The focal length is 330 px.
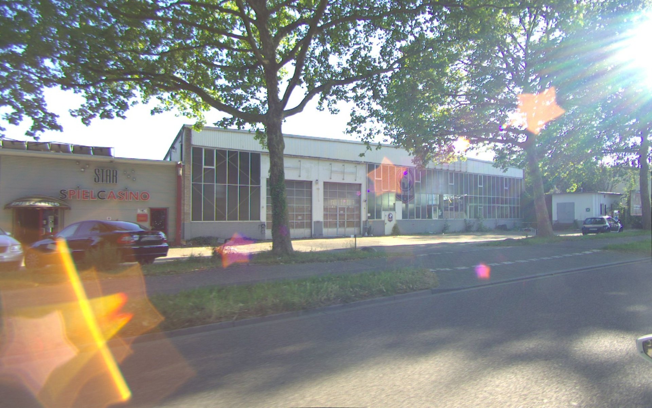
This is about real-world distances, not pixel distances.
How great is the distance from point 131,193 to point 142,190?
65cm

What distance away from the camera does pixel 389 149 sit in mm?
31660

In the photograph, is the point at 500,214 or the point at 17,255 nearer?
the point at 17,255

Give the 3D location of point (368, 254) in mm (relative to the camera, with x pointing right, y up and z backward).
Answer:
(1304, -1473, -10736)

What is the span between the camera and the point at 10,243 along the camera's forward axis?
27.3ft

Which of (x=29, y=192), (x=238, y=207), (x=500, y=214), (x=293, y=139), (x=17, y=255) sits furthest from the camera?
(x=500, y=214)

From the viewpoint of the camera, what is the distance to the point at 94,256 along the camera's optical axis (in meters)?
8.49

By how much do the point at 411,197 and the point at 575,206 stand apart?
19064 millimetres

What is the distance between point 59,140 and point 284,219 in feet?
57.1

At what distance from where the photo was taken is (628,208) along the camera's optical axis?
119 ft

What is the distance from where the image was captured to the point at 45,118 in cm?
1030

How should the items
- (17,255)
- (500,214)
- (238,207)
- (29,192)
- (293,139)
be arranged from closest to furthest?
1. (17,255)
2. (29,192)
3. (238,207)
4. (293,139)
5. (500,214)

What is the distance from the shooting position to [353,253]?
10645 mm

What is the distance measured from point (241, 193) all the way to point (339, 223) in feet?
29.9

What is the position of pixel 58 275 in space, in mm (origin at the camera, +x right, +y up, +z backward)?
(-6101, -1492, -7552)

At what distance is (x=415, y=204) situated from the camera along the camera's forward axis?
33386 mm

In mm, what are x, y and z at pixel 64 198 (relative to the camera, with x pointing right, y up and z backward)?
(-15053, 417, -19052)

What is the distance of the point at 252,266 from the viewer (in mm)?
8433

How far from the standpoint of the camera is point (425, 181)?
34.4 m

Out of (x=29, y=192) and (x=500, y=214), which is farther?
(x=500, y=214)

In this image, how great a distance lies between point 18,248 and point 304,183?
65.8 ft

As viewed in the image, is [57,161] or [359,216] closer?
[57,161]

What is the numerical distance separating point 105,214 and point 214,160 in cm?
730
